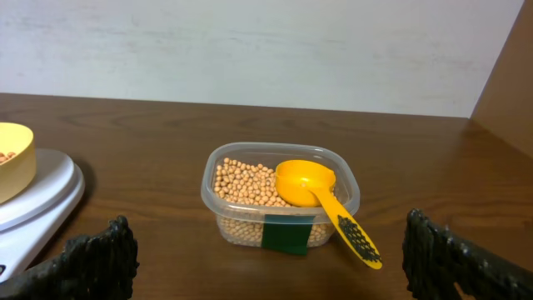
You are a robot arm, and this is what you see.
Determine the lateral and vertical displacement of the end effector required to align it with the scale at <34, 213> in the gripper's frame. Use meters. left: 0.228 metres and down: 0.098 metres
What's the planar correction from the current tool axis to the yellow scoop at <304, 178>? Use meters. right: 0.042 metres and down: 0.077 metres
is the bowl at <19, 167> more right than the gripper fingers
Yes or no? no
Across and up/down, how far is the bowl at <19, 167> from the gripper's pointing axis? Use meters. left: 0.244 metres and down: 0.057 metres
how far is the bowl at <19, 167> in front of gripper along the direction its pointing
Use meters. 0.160 metres
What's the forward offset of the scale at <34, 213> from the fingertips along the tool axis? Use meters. 0.141 metres
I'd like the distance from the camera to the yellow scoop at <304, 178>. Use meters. 0.287 metres
